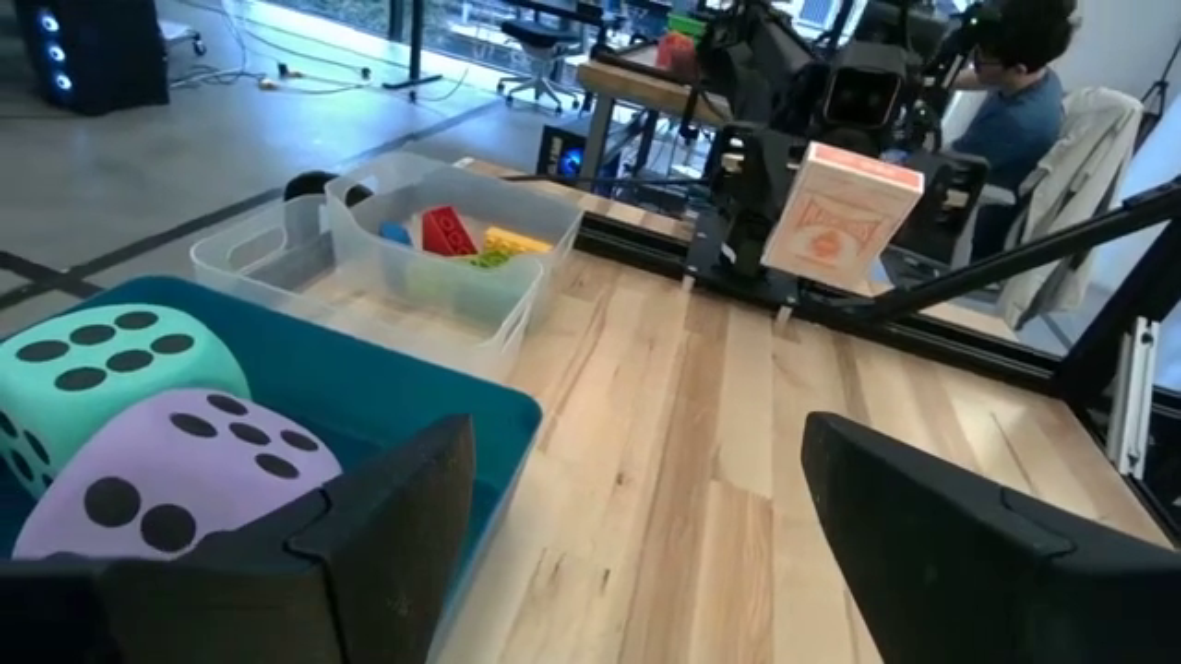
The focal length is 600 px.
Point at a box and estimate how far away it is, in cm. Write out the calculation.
Pixel: (855, 194)
Edge pixels: (789, 201), (892, 235)
Span in pixels = sqrt((892 - 789)^2 + (235 - 201)^2) = 108 px
Physical span ≈ 6.5 cm
Distance = focal length * physical span / span in pixels = 600 * 6.5 / 108 = 36.1 cm
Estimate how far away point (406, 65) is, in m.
4.460
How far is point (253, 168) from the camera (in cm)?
266.8
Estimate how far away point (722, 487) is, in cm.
40.3
